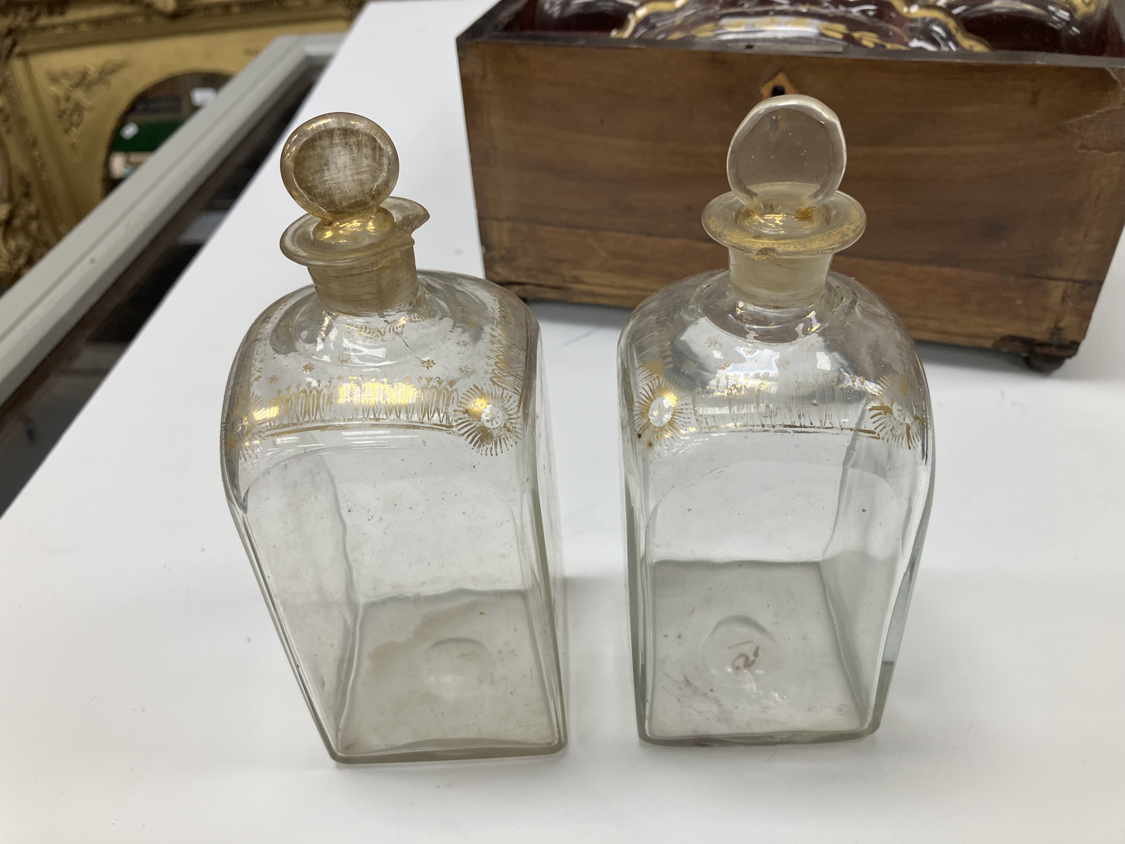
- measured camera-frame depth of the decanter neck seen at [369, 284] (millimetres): 424
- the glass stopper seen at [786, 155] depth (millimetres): 393
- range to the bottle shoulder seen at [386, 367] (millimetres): 430
